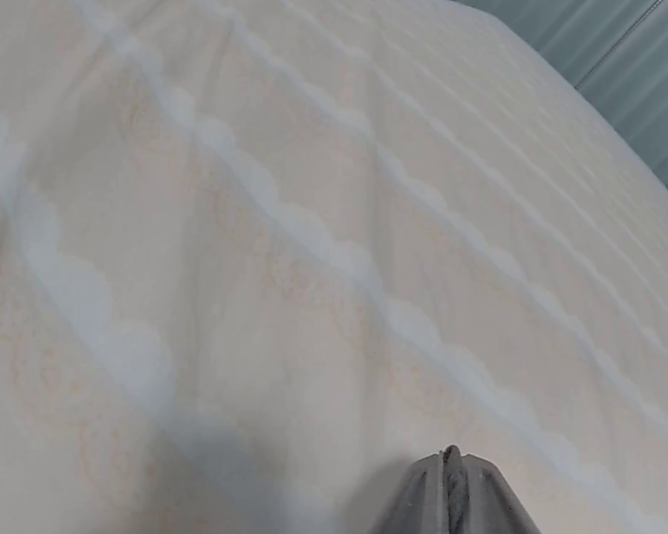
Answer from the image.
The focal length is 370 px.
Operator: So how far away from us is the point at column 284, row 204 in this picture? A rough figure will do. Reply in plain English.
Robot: Somewhere near 148 millimetres.
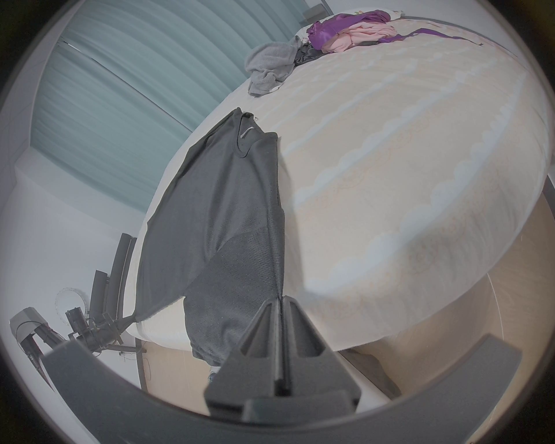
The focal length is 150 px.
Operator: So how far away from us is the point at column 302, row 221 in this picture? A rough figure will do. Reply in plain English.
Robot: Somewhere near 123 millimetres.
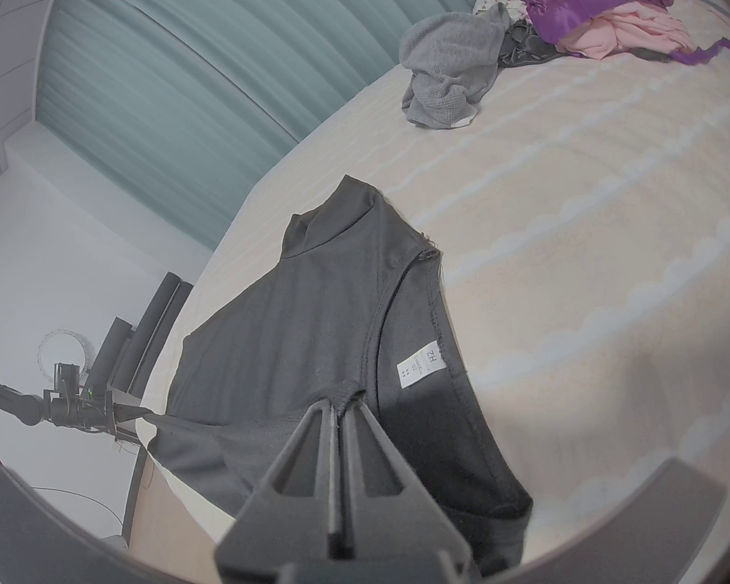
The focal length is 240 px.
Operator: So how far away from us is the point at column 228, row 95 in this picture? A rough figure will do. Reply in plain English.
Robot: Somewhere near 1084 millimetres.
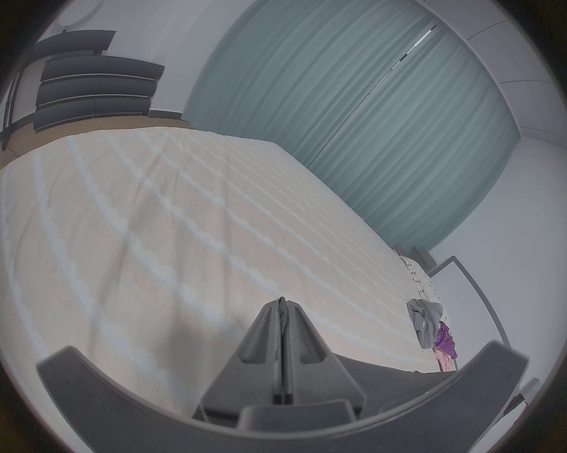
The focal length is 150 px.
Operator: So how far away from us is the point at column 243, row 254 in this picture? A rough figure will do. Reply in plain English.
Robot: Somewhere near 216 millimetres.
